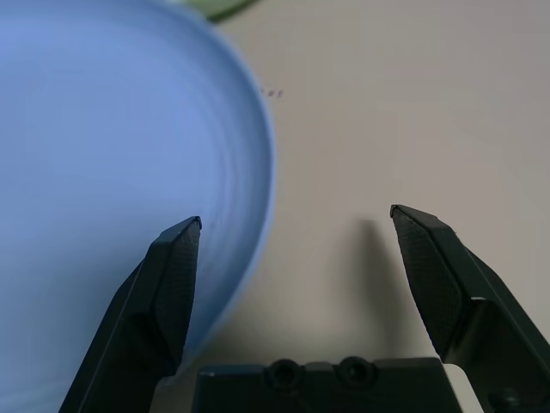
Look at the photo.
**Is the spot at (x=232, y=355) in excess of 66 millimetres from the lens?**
yes

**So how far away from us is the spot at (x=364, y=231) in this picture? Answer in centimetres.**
The spot at (x=364, y=231) appears at a camera distance of 14.0 centimetres.

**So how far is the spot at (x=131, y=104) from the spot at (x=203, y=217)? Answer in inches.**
The straight-line distance between the spot at (x=131, y=104) and the spot at (x=203, y=217) is 3.3 inches.

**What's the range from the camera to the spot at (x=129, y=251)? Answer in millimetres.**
The depth of the spot at (x=129, y=251) is 140 millimetres.

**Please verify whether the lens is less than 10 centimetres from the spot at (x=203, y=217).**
no

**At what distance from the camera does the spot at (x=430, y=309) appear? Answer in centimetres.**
The spot at (x=430, y=309) has a depth from the camera of 9.5 centimetres.

